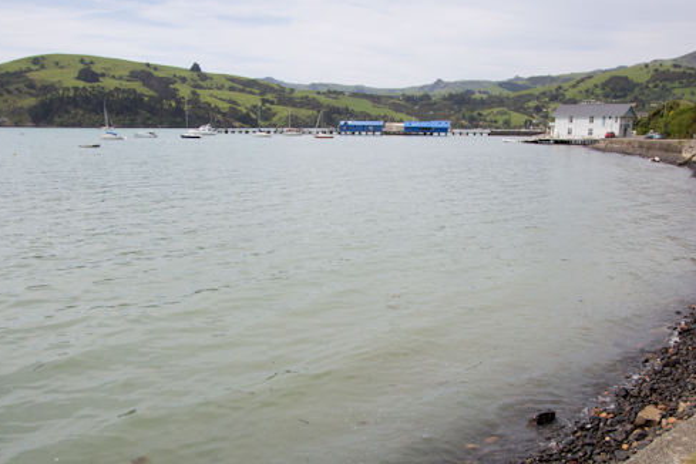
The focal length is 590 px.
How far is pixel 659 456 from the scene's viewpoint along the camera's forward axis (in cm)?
521

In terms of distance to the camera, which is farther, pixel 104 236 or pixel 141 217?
pixel 141 217

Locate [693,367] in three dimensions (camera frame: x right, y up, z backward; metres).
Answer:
(5.76, -2.27, -9.40)

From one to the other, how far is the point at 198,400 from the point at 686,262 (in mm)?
16754

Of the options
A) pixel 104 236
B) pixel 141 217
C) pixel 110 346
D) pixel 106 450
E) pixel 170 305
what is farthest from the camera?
pixel 141 217

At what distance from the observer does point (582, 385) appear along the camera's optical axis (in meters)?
9.55

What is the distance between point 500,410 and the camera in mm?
8739

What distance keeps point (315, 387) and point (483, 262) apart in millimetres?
10871

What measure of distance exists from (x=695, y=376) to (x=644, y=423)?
2.13 metres

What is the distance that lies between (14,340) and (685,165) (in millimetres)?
70271

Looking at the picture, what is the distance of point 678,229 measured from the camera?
25537 millimetres

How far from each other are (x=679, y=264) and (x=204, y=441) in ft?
55.3

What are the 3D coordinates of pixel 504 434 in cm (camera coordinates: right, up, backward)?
(220, -285, -797)

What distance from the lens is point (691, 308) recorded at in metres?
13.6

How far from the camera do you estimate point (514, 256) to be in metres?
20.4

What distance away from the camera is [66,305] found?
14.4m

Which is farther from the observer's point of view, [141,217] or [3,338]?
[141,217]

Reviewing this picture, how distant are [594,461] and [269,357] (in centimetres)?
629

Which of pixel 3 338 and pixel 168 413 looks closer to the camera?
pixel 168 413

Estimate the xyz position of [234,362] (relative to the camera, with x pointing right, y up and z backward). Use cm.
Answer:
(-212, -246, -1098)

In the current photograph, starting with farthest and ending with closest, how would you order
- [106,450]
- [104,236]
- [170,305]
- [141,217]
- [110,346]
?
[141,217]
[104,236]
[170,305]
[110,346]
[106,450]

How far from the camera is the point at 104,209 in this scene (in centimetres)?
3187

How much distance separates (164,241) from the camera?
22.8m
